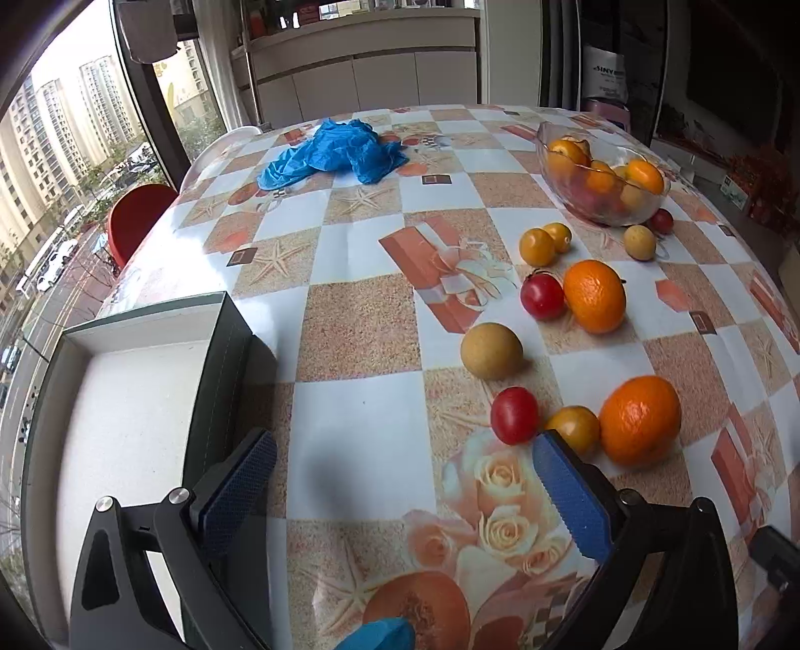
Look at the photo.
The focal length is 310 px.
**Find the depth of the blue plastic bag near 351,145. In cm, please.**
25.4cm

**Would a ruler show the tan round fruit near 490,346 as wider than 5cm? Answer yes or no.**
no

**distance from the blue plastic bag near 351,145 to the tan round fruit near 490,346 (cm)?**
24.9cm

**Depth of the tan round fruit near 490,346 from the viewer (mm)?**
120mm

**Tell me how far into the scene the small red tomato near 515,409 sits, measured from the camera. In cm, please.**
10.6cm

